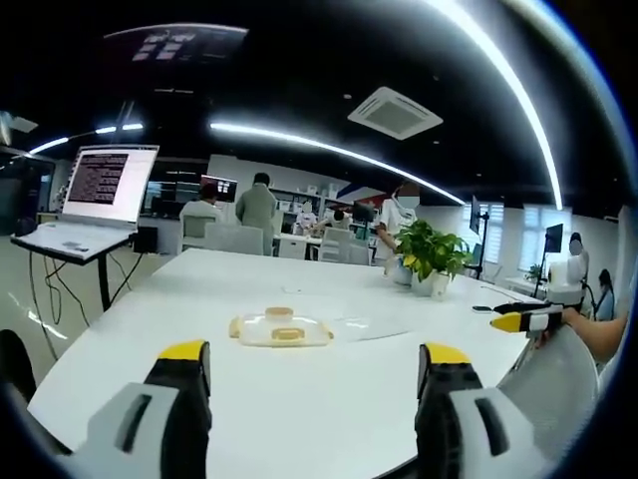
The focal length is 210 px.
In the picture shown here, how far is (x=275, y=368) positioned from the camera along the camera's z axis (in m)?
0.282

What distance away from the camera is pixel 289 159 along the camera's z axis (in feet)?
17.796

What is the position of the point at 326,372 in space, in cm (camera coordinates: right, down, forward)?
(1.8, 19.9, 29.2)

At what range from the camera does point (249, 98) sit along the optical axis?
249.2 centimetres

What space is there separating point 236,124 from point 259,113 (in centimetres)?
72.2

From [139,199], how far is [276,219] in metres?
2.886

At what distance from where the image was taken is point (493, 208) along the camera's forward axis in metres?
4.090

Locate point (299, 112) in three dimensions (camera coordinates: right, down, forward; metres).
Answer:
(-0.251, -2.143, 2.838)

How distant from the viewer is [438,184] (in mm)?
4615

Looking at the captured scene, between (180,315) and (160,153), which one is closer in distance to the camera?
(180,315)

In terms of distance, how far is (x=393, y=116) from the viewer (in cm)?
225.9

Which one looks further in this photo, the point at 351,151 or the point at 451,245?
the point at 351,151

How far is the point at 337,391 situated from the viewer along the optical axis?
0.247 meters

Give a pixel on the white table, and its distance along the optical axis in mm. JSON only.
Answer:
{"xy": [150, 319], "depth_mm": 304}

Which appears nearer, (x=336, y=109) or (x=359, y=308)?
(x=359, y=308)

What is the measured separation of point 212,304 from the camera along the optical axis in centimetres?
46.1

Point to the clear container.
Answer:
(280, 327)

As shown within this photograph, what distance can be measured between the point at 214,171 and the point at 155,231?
2195 millimetres

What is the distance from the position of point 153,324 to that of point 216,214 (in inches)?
78.98
